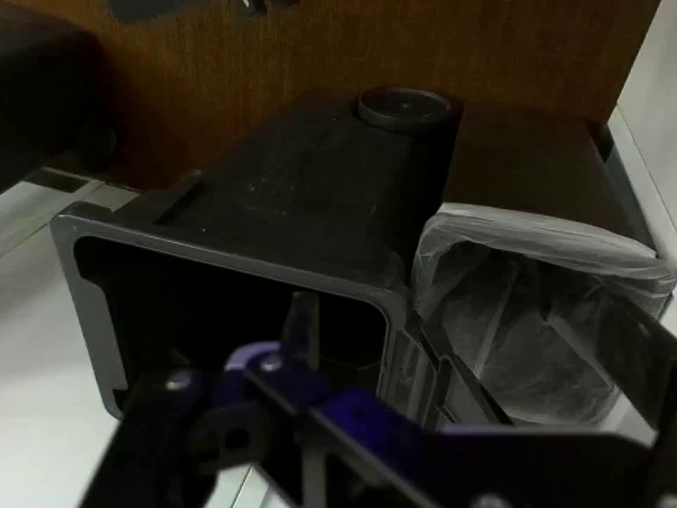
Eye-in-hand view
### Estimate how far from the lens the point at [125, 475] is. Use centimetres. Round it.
8 centimetres

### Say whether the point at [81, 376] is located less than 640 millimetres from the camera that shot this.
no

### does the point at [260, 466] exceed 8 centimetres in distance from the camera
yes

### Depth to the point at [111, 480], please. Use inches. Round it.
3 inches

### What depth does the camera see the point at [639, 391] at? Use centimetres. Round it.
13 centimetres

